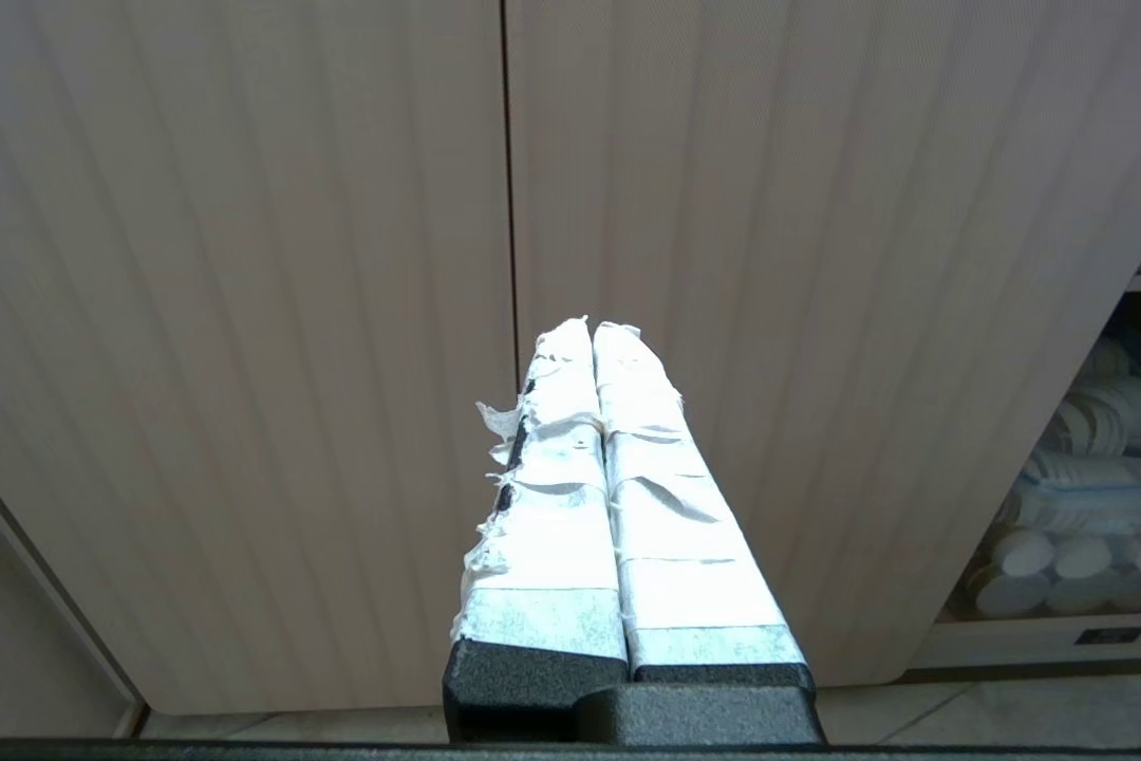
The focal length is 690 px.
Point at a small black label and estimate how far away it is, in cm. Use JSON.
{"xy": [1117, 635], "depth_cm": 77.2}
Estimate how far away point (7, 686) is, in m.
0.628
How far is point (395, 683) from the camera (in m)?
0.743
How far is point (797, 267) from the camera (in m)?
0.446
